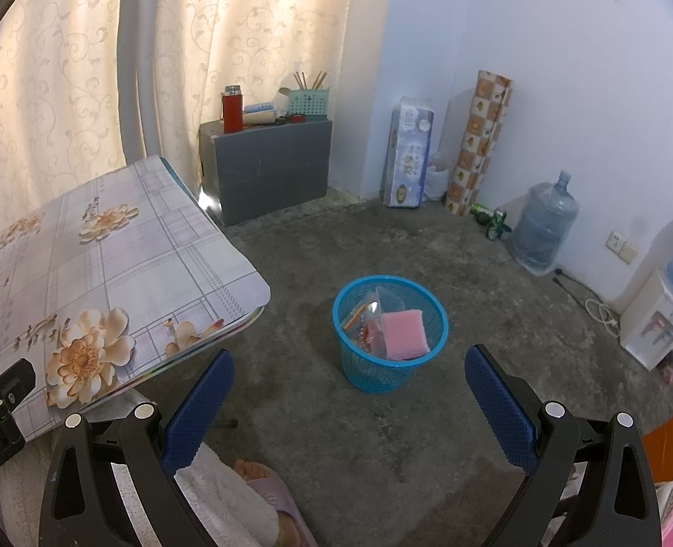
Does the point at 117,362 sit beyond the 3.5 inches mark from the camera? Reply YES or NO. YES.
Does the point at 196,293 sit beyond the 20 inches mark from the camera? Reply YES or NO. NO.
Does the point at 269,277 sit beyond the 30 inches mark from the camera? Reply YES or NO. YES.
